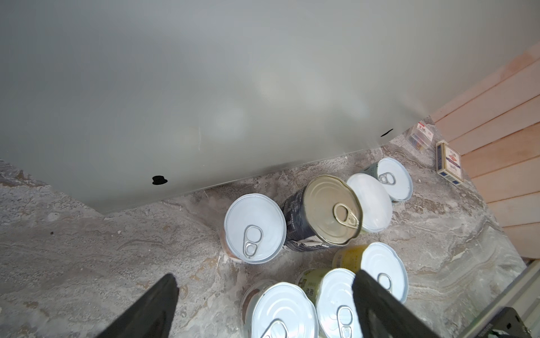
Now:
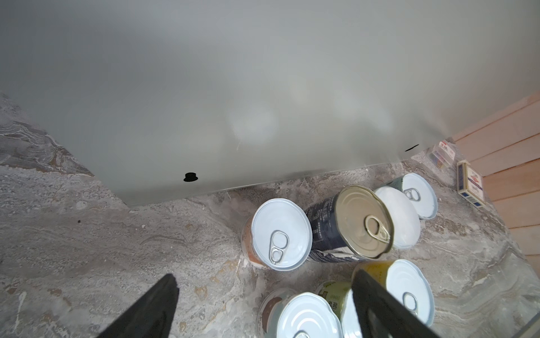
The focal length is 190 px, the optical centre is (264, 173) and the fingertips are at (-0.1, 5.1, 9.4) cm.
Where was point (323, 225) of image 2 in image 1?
[295, 216]
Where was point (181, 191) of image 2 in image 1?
[156, 194]
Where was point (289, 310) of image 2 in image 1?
[264, 301]
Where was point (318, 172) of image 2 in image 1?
[296, 164]
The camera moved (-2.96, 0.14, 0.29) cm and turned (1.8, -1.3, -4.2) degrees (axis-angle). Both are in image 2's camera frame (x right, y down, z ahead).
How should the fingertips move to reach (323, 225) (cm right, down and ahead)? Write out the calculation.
Match in image 1: (295, 216)
Lens distortion: small
With the camera's turn undone = (295, 216) rotated by (-1.8, 1.3, 4.2) degrees = (296, 225)
Disparity in x = 296 - 323 = -27 px
Pixels from centre = 296 - 264 = 32 px
Depth = (focal length × move right - pixels from centre × move ahead) / disparity = (190 × (-2.96) - 32 × 0.29) / (-27) = (-562.4 - 9.28) / (-27) = -571.68 / (-27) = 21.2 cm
Right of the camera ≈ 6.5 cm
Down from the camera ≈ 5.4 cm
Offset = (right, down, depth) - fingertips = (6.5, 5.4, 21.2) - (-0.1, 5.1, 9.4) = (6.6, 0.3, 11.8) cm
If I closed now, would that point be between the fingertips? no
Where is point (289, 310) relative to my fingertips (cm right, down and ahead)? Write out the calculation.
Match in image 1: (264, 301)
Lens distortion: small
With the camera's turn undone = (264, 301) rotated by (-1.8, 1.3, 4.2) degrees = (259, 310)
Disparity in x = 259 - 289 = -30 px
Pixels from centre = 259 - 264 = -5 px
Depth = (focal length × move right - pixels from centre × move ahead) / disparity = (190 × (-2.96) - (-5) × 0.29) / (-30) = (-562.4 - (-1.45)) / (-30) = -560.95 / (-30) = 18.7 cm
Right of the camera ≈ 2.4 cm
Down from the camera ≈ 12.6 cm
Offset = (right, down, depth) - fingertips = (2.4, 12.6, 18.7) - (-0.1, 5.1, 9.4) = (2.5, 7.5, 9.3) cm
If I closed now, would that point be between the fingertips? no
